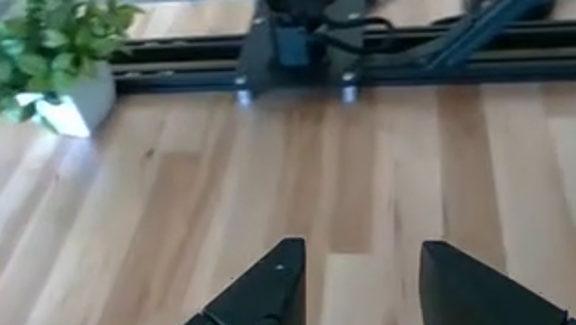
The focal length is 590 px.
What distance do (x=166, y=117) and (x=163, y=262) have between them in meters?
0.183

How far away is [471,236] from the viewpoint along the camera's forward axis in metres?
0.451

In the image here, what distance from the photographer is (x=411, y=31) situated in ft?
2.057

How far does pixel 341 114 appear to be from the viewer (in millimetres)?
576

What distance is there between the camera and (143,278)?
46.8 centimetres

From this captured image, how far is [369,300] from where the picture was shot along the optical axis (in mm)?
425

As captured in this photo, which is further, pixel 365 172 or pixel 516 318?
pixel 365 172

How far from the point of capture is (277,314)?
2.92 inches

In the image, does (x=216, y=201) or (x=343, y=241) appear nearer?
(x=343, y=241)

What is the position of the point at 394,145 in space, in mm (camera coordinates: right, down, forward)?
(97, -16, 535)

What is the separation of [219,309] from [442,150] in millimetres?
470

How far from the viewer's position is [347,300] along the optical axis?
428 millimetres

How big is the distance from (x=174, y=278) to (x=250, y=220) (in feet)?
0.258

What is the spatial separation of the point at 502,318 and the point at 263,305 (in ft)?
0.100

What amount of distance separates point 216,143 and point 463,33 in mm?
257

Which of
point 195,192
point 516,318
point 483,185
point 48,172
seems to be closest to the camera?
point 516,318

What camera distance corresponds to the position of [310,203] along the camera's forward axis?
500 mm

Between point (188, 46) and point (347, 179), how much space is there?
268 millimetres

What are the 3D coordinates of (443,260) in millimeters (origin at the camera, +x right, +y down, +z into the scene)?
(25, 16, 94)

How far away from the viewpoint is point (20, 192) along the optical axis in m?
0.560

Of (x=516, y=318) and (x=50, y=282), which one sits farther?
(x=50, y=282)

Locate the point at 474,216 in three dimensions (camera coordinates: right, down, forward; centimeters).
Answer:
(15.0, 4.3, 46.6)

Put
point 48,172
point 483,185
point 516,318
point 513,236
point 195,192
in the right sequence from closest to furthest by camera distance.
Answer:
1. point 516,318
2. point 513,236
3. point 483,185
4. point 195,192
5. point 48,172
